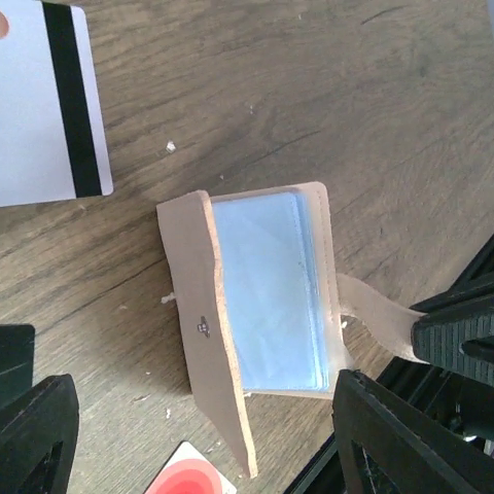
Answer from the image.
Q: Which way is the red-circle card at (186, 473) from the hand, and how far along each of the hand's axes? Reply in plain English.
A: Approximately 1.0 centimeters to the left, 12.8 centimeters down and 7.3 centimeters forward.
